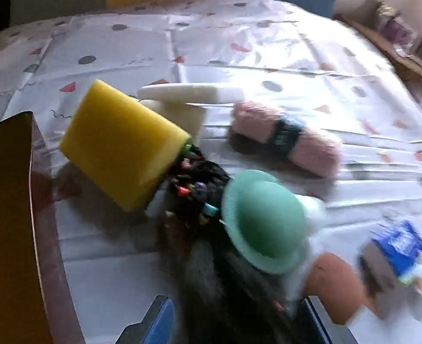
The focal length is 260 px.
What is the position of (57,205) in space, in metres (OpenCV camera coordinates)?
(-0.129, 0.022, 0.192)

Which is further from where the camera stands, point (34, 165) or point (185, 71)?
point (185, 71)

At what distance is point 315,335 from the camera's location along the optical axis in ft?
0.251

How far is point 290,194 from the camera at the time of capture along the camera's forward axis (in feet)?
0.587

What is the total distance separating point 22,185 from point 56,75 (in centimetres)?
27.1

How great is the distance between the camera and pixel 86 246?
0.572 ft

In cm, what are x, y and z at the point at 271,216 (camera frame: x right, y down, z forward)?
(3.9, 2.8, 16.4)

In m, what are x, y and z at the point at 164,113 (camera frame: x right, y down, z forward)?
(-0.042, -0.054, 0.234)

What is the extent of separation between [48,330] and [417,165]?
0.476 metres

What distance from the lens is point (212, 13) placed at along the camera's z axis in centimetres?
57.3

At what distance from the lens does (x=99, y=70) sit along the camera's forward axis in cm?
34.8

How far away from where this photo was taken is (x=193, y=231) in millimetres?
164

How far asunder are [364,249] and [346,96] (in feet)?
0.940

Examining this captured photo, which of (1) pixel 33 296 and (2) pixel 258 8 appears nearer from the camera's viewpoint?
(1) pixel 33 296

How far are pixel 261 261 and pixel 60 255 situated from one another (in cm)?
14.6

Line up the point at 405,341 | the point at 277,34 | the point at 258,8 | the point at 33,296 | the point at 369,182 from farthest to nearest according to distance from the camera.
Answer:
1. the point at 258,8
2. the point at 277,34
3. the point at 369,182
4. the point at 405,341
5. the point at 33,296

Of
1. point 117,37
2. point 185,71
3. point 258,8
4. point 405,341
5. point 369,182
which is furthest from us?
point 258,8

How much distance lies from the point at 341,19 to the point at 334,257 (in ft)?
3.992

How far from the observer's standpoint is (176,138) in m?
0.183

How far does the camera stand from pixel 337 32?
1.740ft

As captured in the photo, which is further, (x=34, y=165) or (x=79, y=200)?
(x=79, y=200)

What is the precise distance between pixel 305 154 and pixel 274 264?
4.98 inches

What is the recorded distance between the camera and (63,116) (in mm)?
270
